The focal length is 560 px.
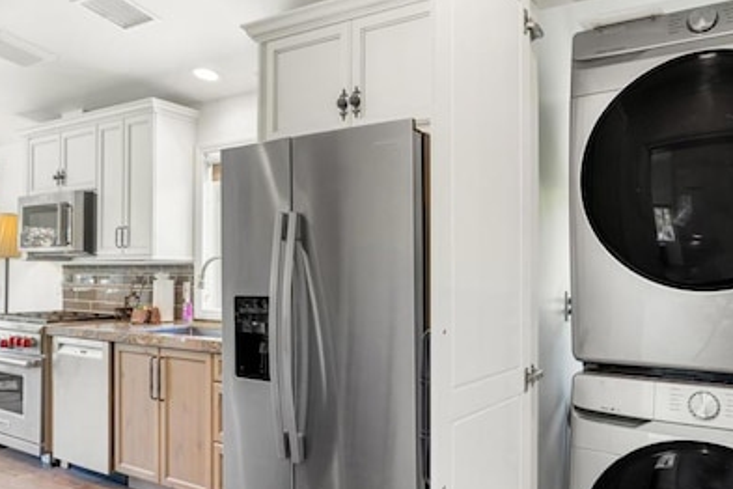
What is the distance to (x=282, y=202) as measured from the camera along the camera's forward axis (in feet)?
7.14

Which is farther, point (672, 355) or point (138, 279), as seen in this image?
point (138, 279)

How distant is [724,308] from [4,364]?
4.41 metres

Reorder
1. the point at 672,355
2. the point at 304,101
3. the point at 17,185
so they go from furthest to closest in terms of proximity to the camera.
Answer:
1. the point at 17,185
2. the point at 304,101
3. the point at 672,355

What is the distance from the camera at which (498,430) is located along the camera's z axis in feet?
4.48

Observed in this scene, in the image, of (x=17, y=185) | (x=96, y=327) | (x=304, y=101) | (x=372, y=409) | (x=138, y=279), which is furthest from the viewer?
(x=17, y=185)

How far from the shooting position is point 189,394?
3.05 metres

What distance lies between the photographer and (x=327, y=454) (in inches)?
78.8

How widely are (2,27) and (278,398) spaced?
268 centimetres

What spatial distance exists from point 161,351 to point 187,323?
2.59 ft

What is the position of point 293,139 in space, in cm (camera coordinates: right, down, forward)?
(-26, -38, 215)

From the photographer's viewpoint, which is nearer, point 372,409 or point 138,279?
point 372,409

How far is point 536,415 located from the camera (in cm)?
159

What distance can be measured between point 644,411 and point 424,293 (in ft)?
2.50

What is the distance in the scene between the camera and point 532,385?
1551mm

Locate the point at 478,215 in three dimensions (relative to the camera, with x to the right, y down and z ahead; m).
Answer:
(0.27, -0.07, 1.32)

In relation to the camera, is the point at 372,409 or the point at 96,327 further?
the point at 96,327

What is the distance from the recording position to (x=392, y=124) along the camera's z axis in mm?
1913

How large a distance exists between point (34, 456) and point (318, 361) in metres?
3.07

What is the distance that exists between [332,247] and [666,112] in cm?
114

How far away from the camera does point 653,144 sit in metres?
1.54

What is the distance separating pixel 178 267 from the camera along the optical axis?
424 cm

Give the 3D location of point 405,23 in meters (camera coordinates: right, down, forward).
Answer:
(0.16, -0.85, 2.26)
